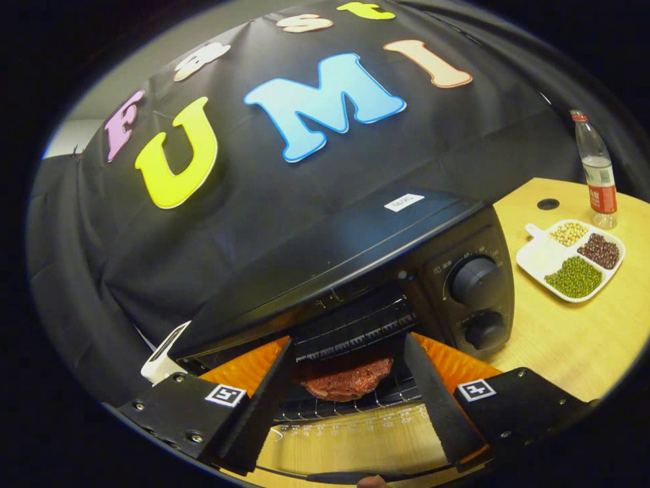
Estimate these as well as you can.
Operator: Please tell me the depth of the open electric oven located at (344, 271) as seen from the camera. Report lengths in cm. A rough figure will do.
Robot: 12 centimeters
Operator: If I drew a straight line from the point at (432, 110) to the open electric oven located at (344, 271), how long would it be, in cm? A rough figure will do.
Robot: 53 centimeters
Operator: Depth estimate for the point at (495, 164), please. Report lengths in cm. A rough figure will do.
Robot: 40 centimeters
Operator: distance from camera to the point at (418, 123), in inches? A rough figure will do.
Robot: 16 inches
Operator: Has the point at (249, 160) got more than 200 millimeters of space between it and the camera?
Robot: Yes
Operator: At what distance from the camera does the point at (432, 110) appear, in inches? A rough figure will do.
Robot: 15 inches
